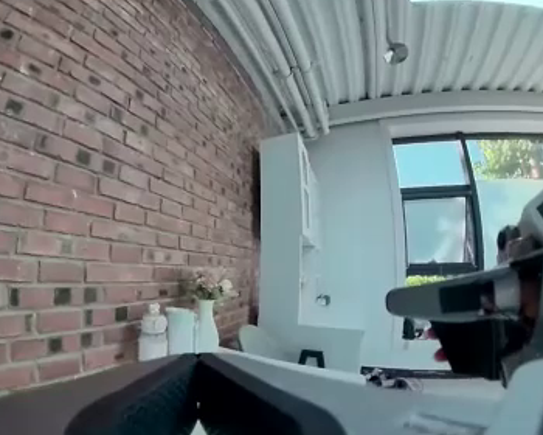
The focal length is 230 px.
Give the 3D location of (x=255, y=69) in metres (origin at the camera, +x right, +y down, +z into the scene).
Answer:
(-0.067, -1.135, 1.673)

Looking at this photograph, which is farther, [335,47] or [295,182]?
[335,47]

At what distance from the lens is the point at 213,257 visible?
100.9 centimetres

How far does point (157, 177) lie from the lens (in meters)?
0.703

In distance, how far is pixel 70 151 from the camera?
40.9 centimetres

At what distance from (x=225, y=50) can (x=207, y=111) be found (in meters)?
0.656

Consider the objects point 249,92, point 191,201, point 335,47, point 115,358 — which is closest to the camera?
point 115,358

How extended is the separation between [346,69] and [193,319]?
98.93 inches

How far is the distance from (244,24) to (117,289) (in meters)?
1.640

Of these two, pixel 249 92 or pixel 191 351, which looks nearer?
pixel 191 351

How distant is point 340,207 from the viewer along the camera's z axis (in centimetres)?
249.7

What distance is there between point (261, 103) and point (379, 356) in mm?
2530

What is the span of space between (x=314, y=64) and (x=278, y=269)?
187.7cm

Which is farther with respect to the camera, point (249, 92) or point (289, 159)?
point (249, 92)

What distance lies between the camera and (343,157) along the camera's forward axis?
261.9cm

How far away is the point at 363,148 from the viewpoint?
8.556 ft

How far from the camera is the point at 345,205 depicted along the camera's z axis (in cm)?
249.5

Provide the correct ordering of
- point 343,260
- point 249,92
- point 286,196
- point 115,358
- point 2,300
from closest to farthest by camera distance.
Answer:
point 2,300
point 115,358
point 286,196
point 249,92
point 343,260

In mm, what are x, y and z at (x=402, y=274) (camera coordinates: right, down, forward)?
(1288, 515, 2244)

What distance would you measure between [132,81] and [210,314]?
830mm

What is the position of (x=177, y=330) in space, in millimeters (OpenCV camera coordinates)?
(-256, 329, 589)

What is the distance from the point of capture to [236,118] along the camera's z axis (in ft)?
4.566

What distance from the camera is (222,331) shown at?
1.050 m
